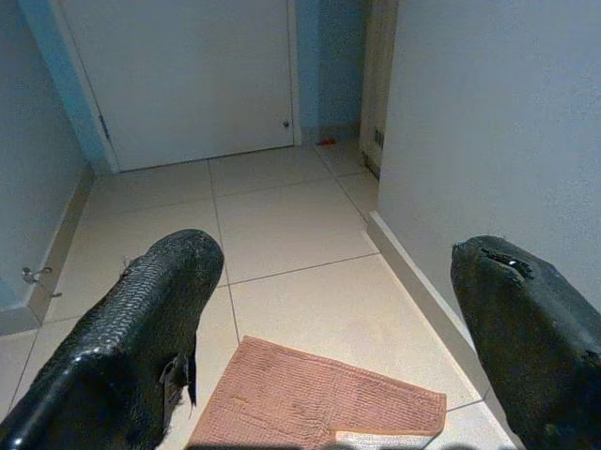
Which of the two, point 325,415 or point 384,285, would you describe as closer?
point 325,415

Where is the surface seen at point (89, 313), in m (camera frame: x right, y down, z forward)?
(-0.037, 0.015, 0.066)

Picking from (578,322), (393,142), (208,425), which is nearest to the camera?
(578,322)

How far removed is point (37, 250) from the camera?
1.088 meters

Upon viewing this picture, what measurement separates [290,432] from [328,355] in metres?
0.199

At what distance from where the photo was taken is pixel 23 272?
100.5 cm

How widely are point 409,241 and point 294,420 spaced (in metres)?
0.556

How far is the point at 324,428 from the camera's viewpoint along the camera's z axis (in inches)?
32.10

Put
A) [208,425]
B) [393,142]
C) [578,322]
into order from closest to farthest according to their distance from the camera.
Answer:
[578,322], [208,425], [393,142]

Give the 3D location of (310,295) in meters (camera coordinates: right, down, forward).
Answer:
(0.018, 0.204, 1.090)

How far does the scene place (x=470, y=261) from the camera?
9.0 cm

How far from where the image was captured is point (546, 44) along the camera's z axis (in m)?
0.577

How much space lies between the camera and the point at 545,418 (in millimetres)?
67

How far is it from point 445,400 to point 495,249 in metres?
0.906

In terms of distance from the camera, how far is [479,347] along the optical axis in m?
0.089

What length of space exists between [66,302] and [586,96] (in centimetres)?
126.9

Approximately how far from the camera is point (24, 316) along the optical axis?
0.997 metres

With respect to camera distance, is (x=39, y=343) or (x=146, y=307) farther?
(x=39, y=343)

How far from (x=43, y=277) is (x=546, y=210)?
124.4 cm

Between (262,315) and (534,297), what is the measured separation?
1.012 metres

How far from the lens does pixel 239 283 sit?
113.1 centimetres

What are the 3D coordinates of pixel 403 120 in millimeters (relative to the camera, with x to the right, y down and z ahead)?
(261, -272, 1004)
